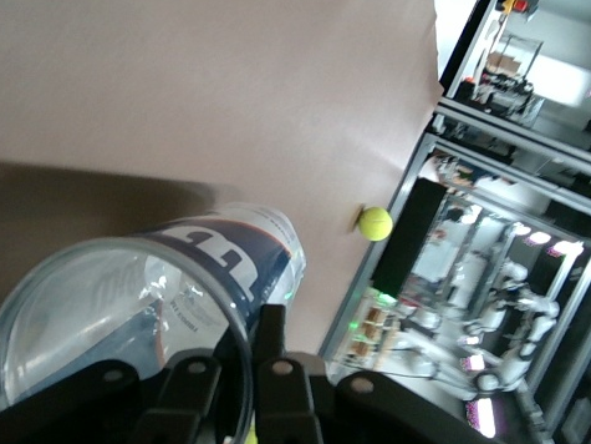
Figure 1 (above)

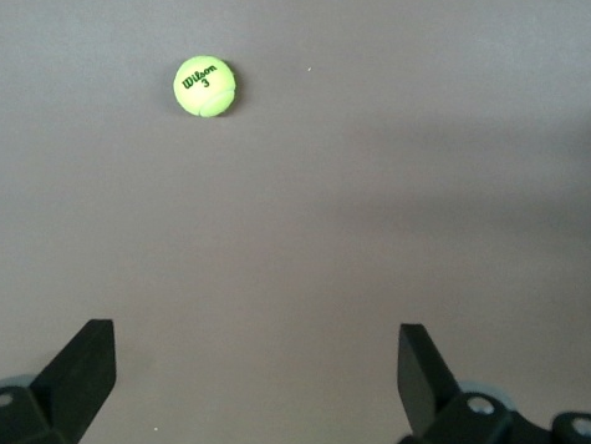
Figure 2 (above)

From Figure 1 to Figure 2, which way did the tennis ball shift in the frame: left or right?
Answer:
left
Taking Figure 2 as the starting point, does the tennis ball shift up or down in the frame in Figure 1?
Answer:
down
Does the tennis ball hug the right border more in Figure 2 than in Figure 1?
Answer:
no
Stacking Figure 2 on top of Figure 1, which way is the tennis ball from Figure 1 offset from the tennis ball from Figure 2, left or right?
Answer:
right
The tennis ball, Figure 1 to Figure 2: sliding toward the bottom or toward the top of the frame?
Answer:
toward the top
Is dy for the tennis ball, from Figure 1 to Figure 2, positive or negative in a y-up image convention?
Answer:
positive
